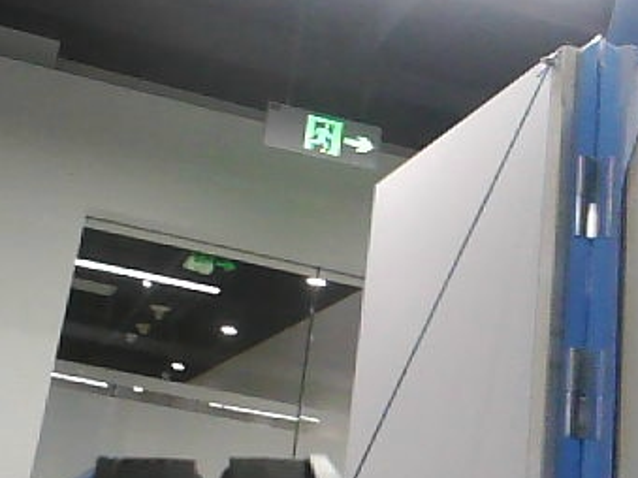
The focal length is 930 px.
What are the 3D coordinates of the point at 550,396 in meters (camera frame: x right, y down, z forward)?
(0.294, 0.202, 1.230)

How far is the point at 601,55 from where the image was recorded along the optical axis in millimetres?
1376

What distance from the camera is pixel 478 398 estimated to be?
1.385m

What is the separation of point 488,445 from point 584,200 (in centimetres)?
36.0

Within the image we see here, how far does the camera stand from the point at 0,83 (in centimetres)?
398.9

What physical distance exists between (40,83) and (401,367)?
9.568 ft

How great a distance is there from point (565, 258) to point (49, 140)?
3.152 meters

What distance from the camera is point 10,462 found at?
11.715 ft

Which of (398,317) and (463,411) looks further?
(398,317)

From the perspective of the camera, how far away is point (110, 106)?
4178 millimetres

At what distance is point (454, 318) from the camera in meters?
1.523

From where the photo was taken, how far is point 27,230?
3.864m

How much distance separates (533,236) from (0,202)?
2.999 m

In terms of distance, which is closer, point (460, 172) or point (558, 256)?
point (558, 256)

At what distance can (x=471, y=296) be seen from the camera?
1.483 meters

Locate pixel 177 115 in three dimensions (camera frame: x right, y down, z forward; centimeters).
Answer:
(-65.9, -57.9, 432.1)

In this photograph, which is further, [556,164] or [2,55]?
[2,55]

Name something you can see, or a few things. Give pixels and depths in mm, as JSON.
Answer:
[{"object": "white panel", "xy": [454, 382], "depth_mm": 1466}]
